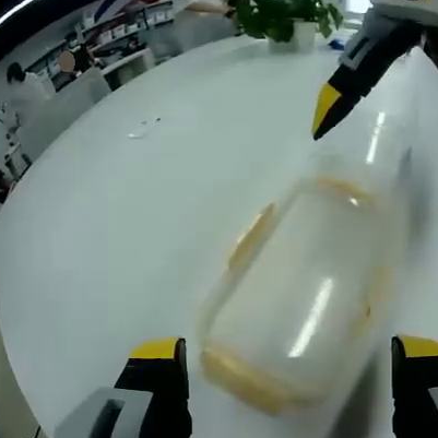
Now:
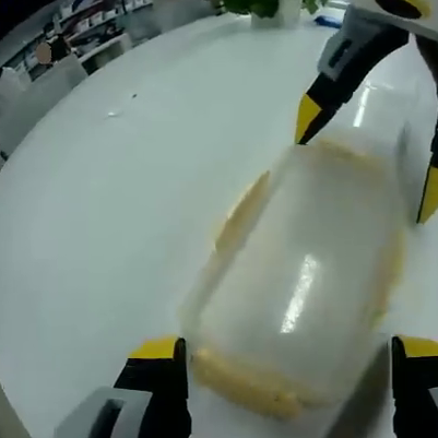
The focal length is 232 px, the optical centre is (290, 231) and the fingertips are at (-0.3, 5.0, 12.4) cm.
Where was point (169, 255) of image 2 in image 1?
[187, 269]
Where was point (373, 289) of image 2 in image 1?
[374, 293]
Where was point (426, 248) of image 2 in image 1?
[424, 259]
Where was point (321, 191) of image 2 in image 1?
[329, 216]
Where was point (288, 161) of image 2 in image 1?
[300, 188]
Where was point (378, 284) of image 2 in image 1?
[379, 288]
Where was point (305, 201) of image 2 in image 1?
[315, 225]
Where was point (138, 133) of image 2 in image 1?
[160, 153]
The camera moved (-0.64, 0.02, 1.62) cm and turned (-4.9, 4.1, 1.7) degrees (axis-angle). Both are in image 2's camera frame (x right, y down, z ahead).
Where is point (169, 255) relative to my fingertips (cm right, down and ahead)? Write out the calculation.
In image 1: (187, 269)
Lens distortion: too large to triangulate
Depth ≈ 14.9 cm
Right of the camera ≈ -8.6 cm
Down from the camera ≈ 1.7 cm
Offset = (right, down, depth) - fingertips = (-8.6, 1.7, 14.9) - (-0.3, 5.0, 12.4) = (-8.3, -3.3, 2.5) cm
Would the fingertips close on that exact spot? no
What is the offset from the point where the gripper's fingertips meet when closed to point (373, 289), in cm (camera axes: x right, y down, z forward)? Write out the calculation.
In image 1: (374, 293)
Lens distortion: too large to triangulate
Depth ≈ 14.2 cm
Right of the camera ≈ 5.4 cm
Down from the camera ≈ 3.8 cm
Offset = (right, down, depth) - fingertips = (5.4, 3.8, 14.2) - (-0.3, 5.0, 12.4) = (5.7, -1.2, 1.8) cm
Would the fingertips close on that exact spot? no
